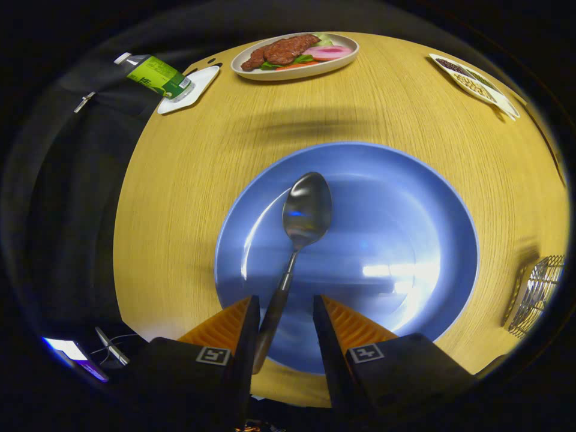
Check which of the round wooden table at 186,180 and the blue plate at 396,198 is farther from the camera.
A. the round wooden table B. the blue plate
A

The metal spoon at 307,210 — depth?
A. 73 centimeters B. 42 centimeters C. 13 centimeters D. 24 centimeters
C

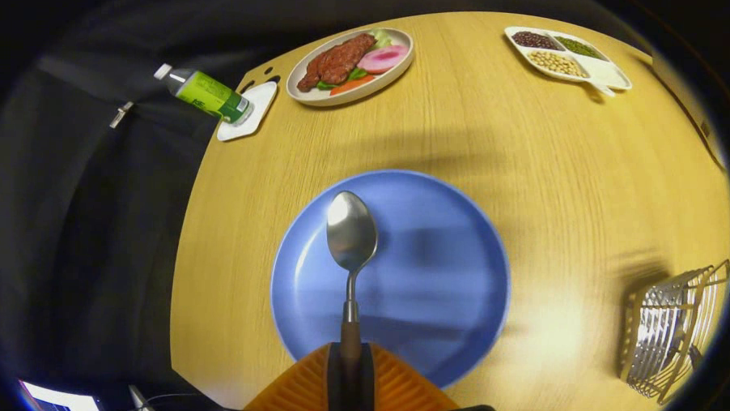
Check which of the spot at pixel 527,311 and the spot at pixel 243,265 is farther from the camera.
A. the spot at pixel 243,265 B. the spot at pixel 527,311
A

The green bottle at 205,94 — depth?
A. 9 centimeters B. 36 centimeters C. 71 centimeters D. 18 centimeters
B

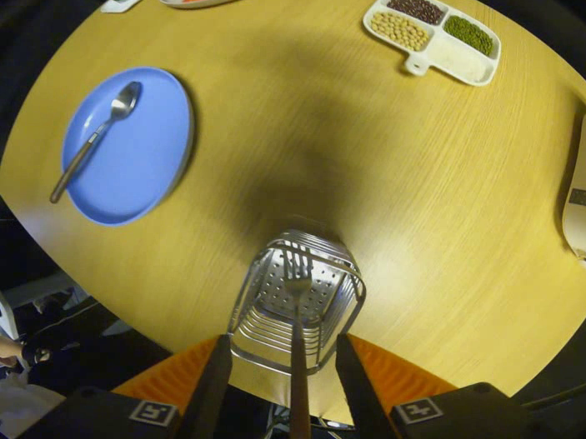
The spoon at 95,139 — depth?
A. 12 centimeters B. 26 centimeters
B

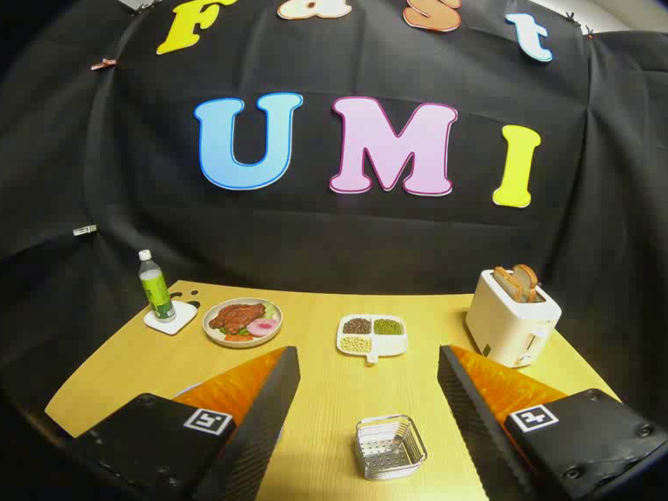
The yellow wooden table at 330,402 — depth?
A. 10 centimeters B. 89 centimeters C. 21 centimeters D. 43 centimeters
D

